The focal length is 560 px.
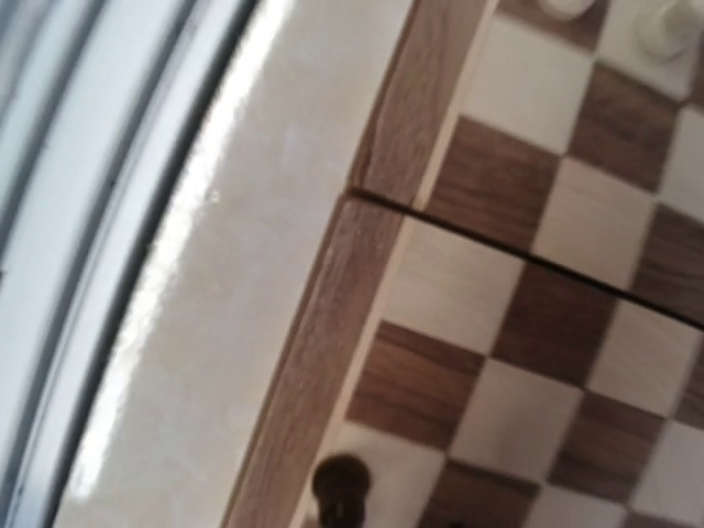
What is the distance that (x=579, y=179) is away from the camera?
14.4cm

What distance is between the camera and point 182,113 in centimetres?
16.5

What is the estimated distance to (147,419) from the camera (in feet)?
0.563

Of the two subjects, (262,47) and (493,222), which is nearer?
(493,222)

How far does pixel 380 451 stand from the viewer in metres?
0.148

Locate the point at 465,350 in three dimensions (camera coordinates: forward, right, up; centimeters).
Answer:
(14.7, 3.2, -2.3)

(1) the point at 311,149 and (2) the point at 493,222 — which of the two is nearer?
(2) the point at 493,222

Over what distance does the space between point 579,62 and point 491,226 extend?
0.052m

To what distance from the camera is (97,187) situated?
0.545ft

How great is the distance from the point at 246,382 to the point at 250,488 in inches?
1.36

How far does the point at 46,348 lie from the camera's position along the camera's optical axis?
169mm

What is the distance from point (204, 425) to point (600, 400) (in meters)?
0.120

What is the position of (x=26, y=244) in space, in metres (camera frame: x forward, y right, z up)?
(0.166, -0.103, 0.006)

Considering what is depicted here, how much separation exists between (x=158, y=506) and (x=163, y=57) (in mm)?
145

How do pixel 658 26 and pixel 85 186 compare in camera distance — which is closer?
pixel 658 26

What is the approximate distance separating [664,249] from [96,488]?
194 millimetres

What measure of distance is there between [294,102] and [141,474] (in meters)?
0.129

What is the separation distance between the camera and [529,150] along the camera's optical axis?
0.143 metres

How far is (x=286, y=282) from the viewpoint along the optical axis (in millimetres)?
169

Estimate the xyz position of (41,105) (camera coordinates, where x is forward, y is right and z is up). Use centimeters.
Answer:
(16.3, -9.8, 5.1)

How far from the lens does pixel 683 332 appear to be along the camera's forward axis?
0.148 meters
